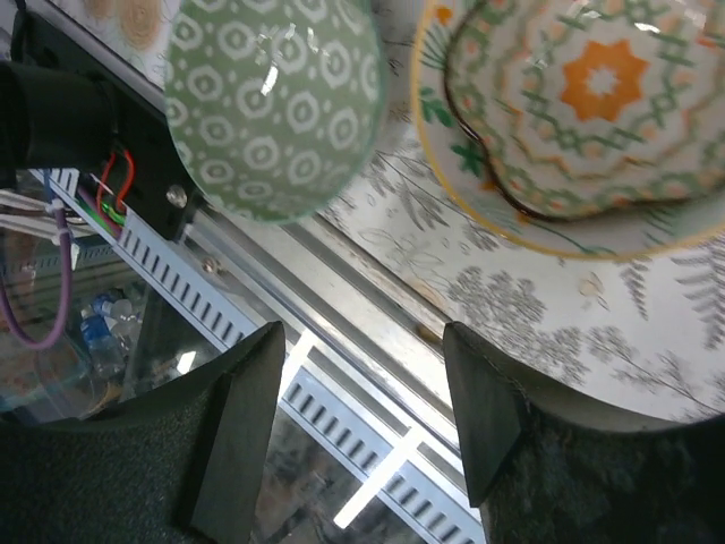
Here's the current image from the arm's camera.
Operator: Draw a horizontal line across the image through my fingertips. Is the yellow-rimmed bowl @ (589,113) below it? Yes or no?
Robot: No.
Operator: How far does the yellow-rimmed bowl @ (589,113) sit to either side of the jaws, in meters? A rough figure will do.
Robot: Looks like 0.09 meters right.
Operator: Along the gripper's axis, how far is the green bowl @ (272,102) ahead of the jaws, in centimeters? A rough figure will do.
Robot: Something like 14 centimeters.
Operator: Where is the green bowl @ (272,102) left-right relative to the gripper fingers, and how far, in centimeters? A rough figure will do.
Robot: 5 centimeters left or so.
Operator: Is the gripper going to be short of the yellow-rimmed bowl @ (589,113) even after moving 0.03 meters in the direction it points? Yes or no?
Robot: Yes
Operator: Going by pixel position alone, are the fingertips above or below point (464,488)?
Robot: In the photo, the fingertips are above point (464,488).
